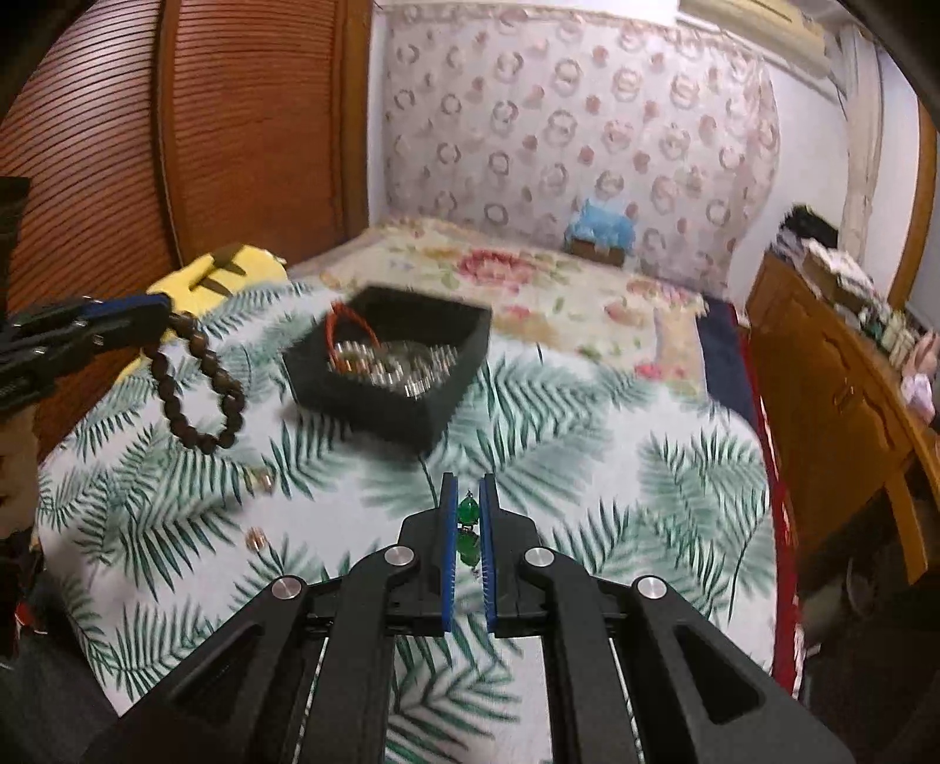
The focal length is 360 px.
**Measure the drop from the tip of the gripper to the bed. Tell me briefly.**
The tips are 9.5 cm up.

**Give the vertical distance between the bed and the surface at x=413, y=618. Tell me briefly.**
It's 13.2 cm up.

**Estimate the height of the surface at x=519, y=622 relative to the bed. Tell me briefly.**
It's 13.1 cm up.

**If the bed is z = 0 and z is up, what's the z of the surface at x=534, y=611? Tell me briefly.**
It's 13.2 cm up.

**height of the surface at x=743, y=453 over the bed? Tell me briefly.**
It's 0.0 cm up.

